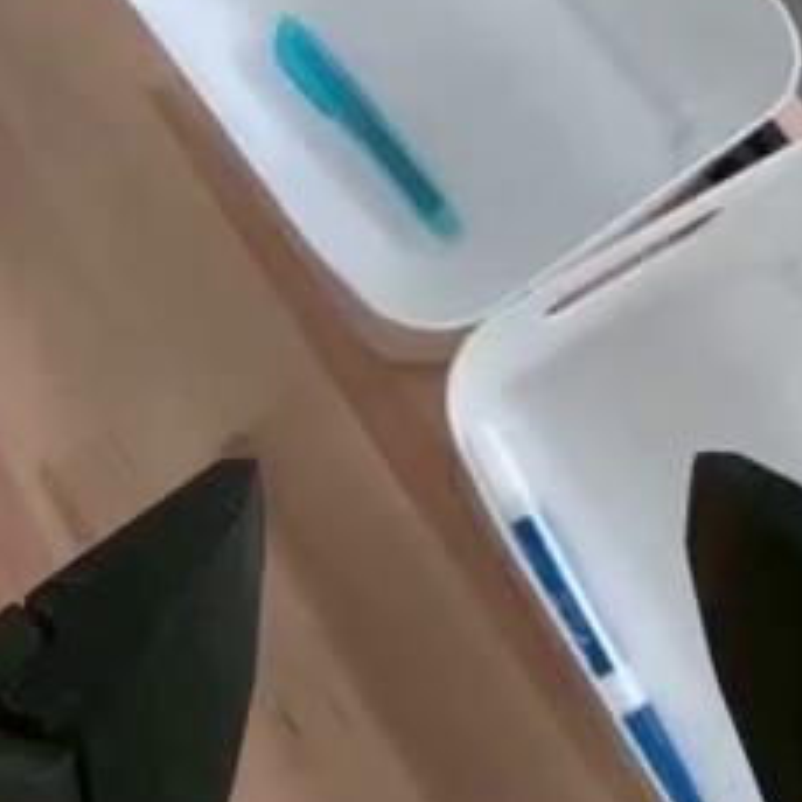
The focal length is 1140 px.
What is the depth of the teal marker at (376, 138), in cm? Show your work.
Physical span ≈ 8.9 cm
Edges: (273, 27), (459, 227)
Span in pixels = √((459 - 273)² + (227 - 27)²) = 273 px
Distance from the camera = focal length × physical span / span in pixels = 1140 × 8.9 / 273 = 37.2 cm
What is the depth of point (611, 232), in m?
0.290
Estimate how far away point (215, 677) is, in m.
0.086
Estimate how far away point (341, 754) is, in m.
0.320
